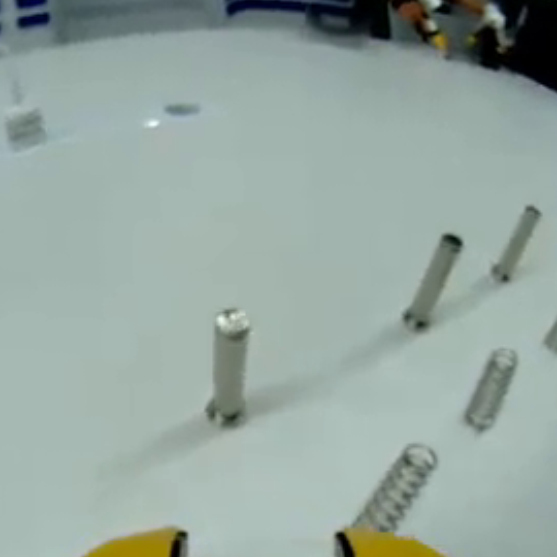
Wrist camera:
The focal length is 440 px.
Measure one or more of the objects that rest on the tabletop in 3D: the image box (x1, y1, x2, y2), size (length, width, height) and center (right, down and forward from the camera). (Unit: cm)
1. silver metal cylinder: [206, 309, 252, 427]; [1.2, 1.2, 5.8]; [-1.8, 3.8, 16.0] cm

